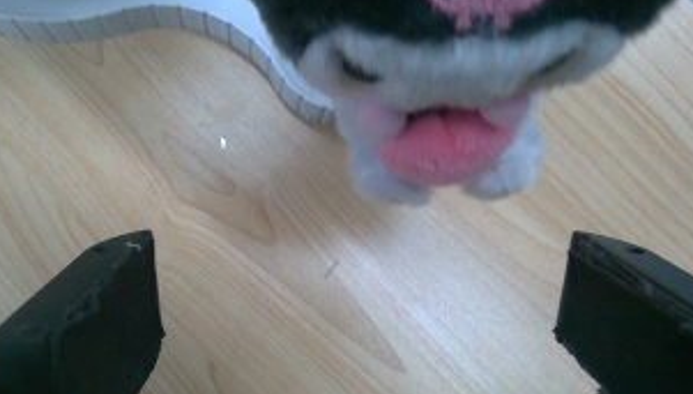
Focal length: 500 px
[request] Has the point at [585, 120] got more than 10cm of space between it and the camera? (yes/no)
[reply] Yes
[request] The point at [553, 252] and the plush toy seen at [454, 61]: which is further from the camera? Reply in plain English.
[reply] Out of the point at [553, 252] and the plush toy seen at [454, 61], the one further from the camera is the point at [553, 252].
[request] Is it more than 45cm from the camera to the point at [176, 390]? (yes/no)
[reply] No
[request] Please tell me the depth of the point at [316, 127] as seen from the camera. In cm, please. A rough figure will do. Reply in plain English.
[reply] The point at [316, 127] lies at roughly 21cm from the camera.
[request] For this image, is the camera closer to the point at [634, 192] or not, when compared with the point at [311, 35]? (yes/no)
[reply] No
